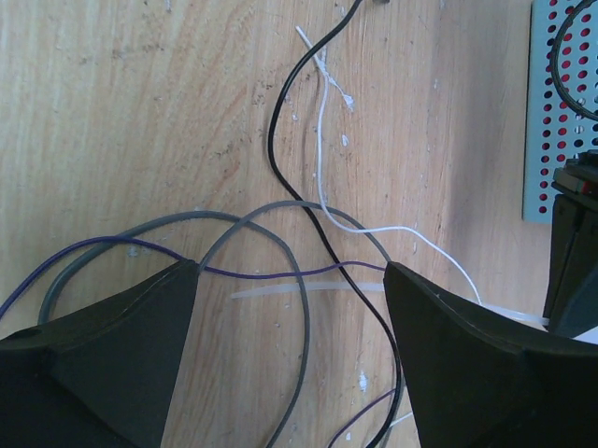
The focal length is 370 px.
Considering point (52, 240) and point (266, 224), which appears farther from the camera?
point (266, 224)

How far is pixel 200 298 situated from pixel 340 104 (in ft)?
0.450

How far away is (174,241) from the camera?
15.4cm

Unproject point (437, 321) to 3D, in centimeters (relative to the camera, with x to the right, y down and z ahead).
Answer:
(3.6, 2.5, 9.8)

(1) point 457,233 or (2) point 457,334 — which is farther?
(1) point 457,233

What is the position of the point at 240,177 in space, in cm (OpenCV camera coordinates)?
(-2.9, -2.3, 17.4)

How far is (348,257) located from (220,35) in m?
0.141

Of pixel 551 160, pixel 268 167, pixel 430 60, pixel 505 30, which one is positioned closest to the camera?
pixel 268 167

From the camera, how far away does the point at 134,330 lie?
0.302 ft

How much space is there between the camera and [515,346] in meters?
0.068

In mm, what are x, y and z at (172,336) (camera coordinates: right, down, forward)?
(-43, 36, 121)

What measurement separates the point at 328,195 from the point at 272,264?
0.055 metres

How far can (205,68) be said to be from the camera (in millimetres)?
159

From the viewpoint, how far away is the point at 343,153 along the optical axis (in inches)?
8.75

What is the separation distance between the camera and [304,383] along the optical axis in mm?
209

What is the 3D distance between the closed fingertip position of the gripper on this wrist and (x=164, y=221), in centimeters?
5.4

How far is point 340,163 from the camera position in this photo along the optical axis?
0.221 metres

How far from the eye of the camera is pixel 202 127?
15.9 cm

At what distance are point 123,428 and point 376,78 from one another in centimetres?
23.1

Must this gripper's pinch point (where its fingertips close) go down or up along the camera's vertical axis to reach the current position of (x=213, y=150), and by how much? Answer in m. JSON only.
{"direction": "up", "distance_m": 0.052}

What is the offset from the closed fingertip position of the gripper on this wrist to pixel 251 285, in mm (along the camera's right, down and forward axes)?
(-19, 11, 32)

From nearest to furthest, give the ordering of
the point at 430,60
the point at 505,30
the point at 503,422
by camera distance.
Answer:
the point at 503,422 < the point at 430,60 < the point at 505,30

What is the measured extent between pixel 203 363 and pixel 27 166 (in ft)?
0.342

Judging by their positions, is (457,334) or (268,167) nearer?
(457,334)

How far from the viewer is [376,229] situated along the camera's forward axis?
0.248 m

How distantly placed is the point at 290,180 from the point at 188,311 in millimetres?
88

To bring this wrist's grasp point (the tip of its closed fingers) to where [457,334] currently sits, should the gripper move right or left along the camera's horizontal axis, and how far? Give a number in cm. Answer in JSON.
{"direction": "right", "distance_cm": 4.3}
